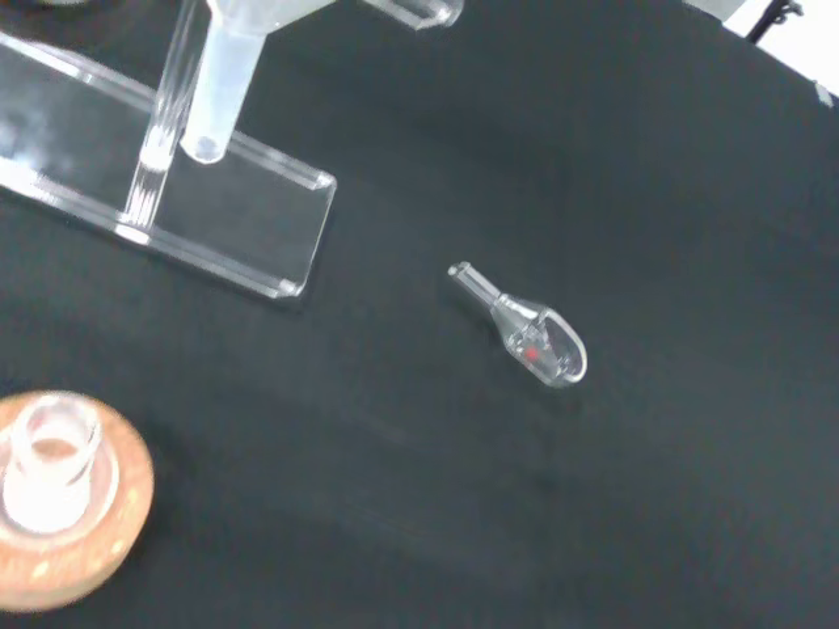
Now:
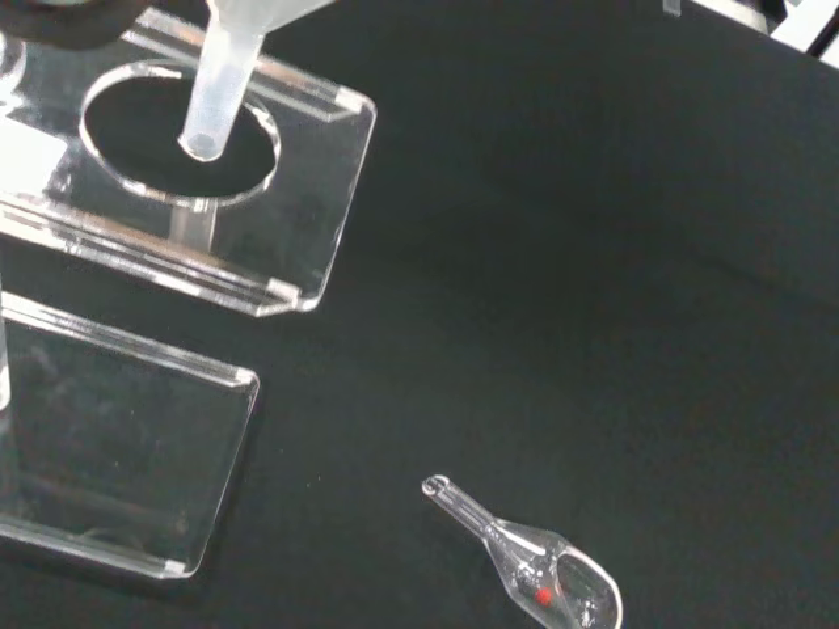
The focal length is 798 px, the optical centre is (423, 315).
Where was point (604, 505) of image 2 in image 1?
[574, 307]
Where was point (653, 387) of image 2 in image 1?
[610, 241]
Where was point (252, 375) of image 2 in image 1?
[331, 179]
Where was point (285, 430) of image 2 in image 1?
[351, 222]
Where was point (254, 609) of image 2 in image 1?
[338, 323]
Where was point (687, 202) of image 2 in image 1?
[638, 124]
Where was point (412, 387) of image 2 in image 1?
[438, 211]
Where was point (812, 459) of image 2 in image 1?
[723, 306]
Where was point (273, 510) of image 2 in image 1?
[346, 268]
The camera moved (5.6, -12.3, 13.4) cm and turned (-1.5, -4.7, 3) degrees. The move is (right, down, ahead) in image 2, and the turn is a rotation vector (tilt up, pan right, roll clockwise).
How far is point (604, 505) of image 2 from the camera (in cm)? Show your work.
In image 1: (574, 307)
Lens distortion: small
Corrected for the turn = (574, 307) rotated by (1.5, 4.7, -3) degrees = (642, 276)
Disparity in y = 276 - 505 = -229 px
Pixels from centre = 276 - 315 = -39 px
Depth = (focal length * move down - pixels from centre * move ahead) / disparity = (798 * (-12.3) - (-39) * 13.4) / (-229) = (-9815.4 - (-522.6)) / (-229) = -9292.8 / (-229) = 40.6 cm
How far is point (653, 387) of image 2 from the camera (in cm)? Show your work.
In image 1: (610, 241)
Lens distortion: small
Corrected for the turn = (610, 241) rotated by (1.5, 4.7, -3) degrees = (676, 206)
Disparity in y = 206 - 387 = -181 px
Pixels from centre = 206 - 315 = -109 px
Depth = (focal length * move down - pixels from centre * move ahead) / disparity = (798 * (-12.3) - (-109) * 13.4) / (-181) = (-9815.4 - (-1460.6)) / (-181) = -8354.8 / (-181) = 46.2 cm
